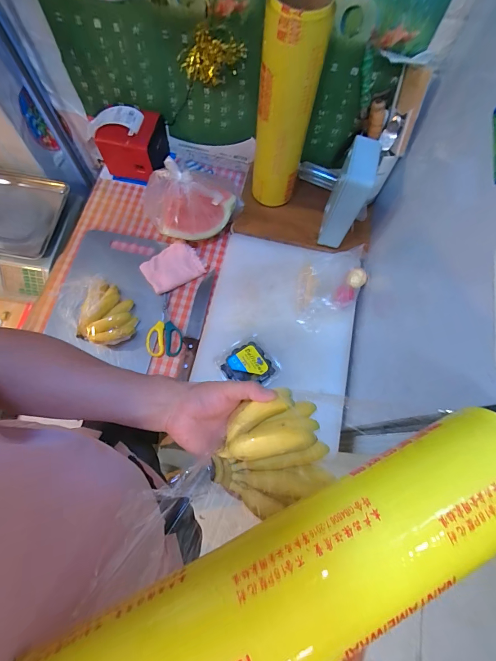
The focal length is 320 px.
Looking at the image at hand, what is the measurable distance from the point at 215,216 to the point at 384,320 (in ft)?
1.398

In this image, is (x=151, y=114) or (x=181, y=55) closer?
(x=181, y=55)

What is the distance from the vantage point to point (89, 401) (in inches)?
13.92

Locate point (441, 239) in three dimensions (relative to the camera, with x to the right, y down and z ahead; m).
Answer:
(0.375, -0.174, 0.626)

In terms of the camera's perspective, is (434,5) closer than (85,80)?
Yes

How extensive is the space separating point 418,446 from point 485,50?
0.641m

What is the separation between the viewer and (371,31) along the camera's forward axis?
54.5cm

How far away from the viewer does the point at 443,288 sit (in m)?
0.623

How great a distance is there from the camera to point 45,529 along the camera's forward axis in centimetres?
24.7

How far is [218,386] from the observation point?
369mm

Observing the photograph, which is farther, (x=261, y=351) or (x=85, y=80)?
(x=85, y=80)

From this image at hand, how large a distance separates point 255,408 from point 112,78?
2.552ft

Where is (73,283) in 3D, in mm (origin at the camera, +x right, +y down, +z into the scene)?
(-392, -104, 722)

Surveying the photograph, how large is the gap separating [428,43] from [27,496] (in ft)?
2.726

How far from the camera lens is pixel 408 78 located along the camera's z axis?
55.6cm

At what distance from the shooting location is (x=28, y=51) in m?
0.707

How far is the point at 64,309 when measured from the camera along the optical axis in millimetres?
740

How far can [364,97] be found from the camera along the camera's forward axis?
0.582 m

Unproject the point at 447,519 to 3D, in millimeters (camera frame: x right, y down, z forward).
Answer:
(123, 117, 198)

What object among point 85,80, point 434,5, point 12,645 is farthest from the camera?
point 85,80

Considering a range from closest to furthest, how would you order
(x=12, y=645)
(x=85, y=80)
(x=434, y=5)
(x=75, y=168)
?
(x=12, y=645)
(x=434, y=5)
(x=85, y=80)
(x=75, y=168)

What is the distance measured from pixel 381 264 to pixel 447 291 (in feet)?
0.444

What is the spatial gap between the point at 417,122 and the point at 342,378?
0.500 meters
